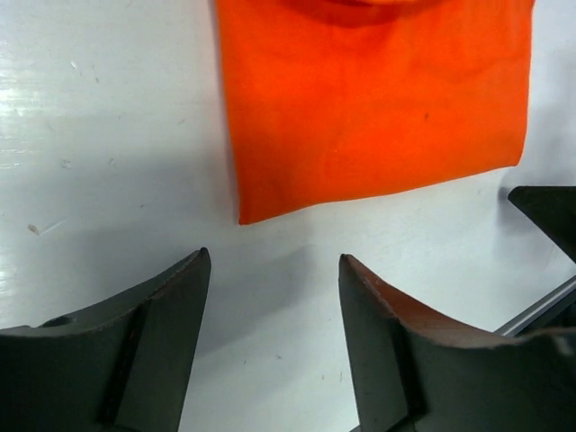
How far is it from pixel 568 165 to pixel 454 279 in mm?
223

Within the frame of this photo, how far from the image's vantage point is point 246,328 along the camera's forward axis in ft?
0.560

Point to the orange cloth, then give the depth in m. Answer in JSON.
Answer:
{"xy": [373, 100], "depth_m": 0.187}

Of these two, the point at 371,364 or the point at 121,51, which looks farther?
the point at 121,51

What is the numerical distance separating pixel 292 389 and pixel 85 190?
0.145 m

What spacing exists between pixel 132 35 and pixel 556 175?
40.6 centimetres

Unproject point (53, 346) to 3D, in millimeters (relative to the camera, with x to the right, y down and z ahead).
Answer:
(-35, 19, 52)

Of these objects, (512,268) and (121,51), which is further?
(512,268)

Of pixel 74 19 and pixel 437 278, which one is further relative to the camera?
pixel 437 278

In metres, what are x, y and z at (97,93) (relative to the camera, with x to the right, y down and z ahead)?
(-0.066, -0.044, 0.122)

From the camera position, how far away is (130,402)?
77 millimetres

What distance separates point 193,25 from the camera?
0.137m

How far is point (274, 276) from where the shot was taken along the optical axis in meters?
0.176

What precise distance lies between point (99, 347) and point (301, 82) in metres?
0.137

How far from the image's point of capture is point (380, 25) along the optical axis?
18.0cm

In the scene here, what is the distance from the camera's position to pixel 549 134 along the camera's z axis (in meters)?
0.334

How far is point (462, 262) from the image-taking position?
27.6 cm

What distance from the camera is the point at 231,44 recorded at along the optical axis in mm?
144
